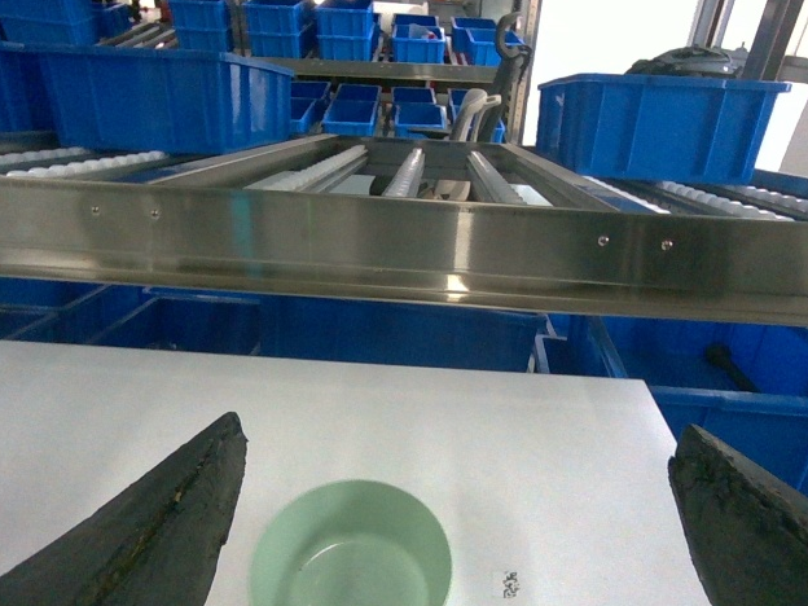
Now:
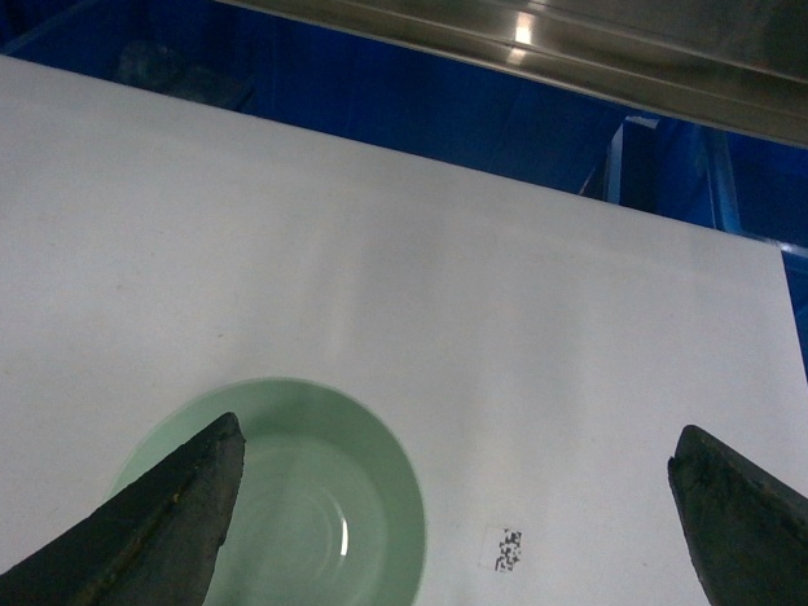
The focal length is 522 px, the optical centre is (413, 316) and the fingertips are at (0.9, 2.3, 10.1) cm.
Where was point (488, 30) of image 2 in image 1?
[428, 286]
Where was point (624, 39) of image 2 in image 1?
[532, 280]
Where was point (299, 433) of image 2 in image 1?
[353, 530]
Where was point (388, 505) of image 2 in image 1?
[423, 563]
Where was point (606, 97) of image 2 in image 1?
[520, 310]
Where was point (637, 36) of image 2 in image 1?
[542, 278]
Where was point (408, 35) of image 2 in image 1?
[369, 294]
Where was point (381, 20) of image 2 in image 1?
[347, 289]
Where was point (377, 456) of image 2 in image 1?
[410, 531]
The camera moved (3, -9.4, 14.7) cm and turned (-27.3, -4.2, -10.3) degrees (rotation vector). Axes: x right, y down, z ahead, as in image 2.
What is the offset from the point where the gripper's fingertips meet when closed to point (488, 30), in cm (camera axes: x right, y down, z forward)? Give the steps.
In image 1: (428, 286)
Lens distortion: small, but the point shifts too little to triangulate reliably
Depth by eye ~ 28.4 cm
Right of the camera = (x - centre x) * depth / focal length = (488 - 413) * 28.4 / 522 = 4.1 cm
Down from the camera = (y - centre y) * depth / focal length = (30 - 316) * 28.4 / 522 = -15.6 cm
Offset = (right, down, depth) - fingertips = (4.1, -15.6, 28.4) - (0.9, 2.3, 10.1) = (3.2, -17.9, 18.3) cm
Between the fingers? no
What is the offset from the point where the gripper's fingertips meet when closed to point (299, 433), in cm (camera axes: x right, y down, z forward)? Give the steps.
In image 1: (353, 530)
Lens distortion: small
Corrected for the turn = (353, 530) rotated by (27.3, 4.2, 10.3) degrees = (382, 261)
Parallax in y = 261 - 433 = -172 px
Pixels from centre = 261 - 316 = -55 px
Depth = (focal length * move down - pixels from centre * move ahead) / parallax = (522 * (-9.4) - (-55) * 14.7) / (-172) = (-4906.8 - (-808.5)) / (-172) = -4098.3 / (-172) = 23.8 cm
Right of the camera = (x - centre x) * depth / focal length = (299 - 413) * 23.8 / 522 = -5.2 cm
Down from the camera = (y - centre y) * depth / focal length = (433 - 316) * 23.8 / 522 = 5.3 cm
Offset = (right, down, depth) - fingertips = (-5.2, 5.3, 23.8) - (0.9, 2.3, 10.1) = (-6.1, 3.0, 13.7) cm
Between the fingers? no
